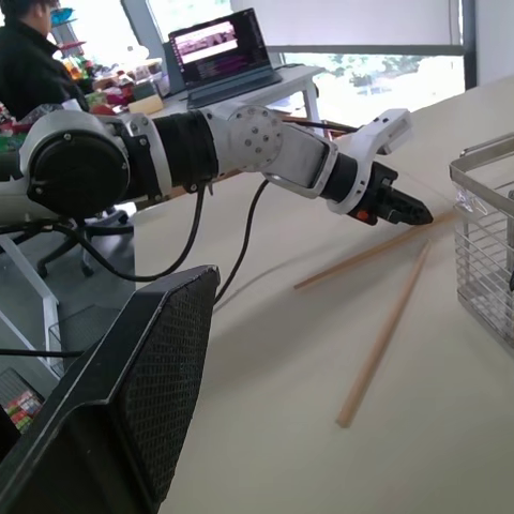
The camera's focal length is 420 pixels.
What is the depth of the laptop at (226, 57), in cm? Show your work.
Physical size ≈ 30.5 cm
Edges: (181, 71), (265, 45)
Size in the image = √((265 - 181)² + (71 - 45)²) = 88 px
Depth = focal length · physical size / size in the image = 420 · 30.5 / 88 = 145.6 cm
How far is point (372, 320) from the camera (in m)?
0.385
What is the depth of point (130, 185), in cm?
32.0
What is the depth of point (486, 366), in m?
0.318
